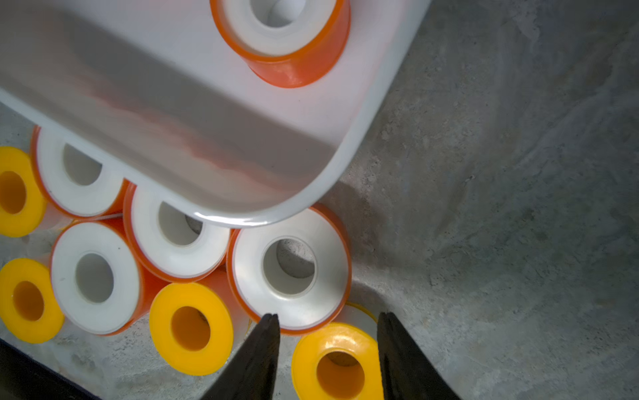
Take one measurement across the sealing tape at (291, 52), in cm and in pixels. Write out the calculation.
True size ≈ 6.2 cm
Edges: (227, 43), (345, 43)
Size in the image = 345 - 227 = 118 px
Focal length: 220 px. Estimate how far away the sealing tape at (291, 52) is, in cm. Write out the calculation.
Distance from the camera = focal length · true size / size in the image = 220 · 6.2 / 118 = 11.6 cm
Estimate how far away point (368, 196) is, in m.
0.138
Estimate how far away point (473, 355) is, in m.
0.137
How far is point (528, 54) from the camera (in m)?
0.120
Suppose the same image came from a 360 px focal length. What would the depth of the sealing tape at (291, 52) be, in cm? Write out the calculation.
Distance from the camera = focal length · true size / size in the image = 360 · 6.2 / 118 = 18.9 cm
